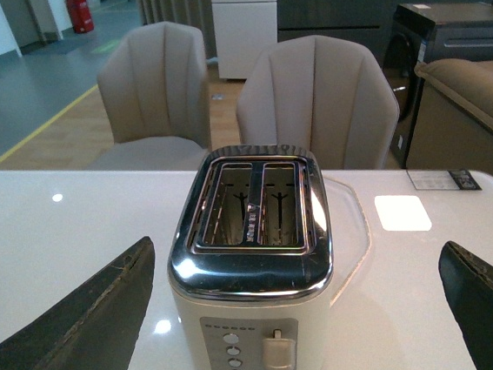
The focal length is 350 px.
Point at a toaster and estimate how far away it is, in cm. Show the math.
Location: (251, 261)
Opposite edges: (168, 262), (332, 262)
Size in pixels = 332 - 168 = 164 px
True size ≈ 14.3 cm
Distance = focal length · true size / size in pixels = 350 · 14.3 / 164 = 30.5 cm
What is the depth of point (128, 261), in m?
0.09
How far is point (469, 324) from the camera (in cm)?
8.7
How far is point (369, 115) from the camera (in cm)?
106.4
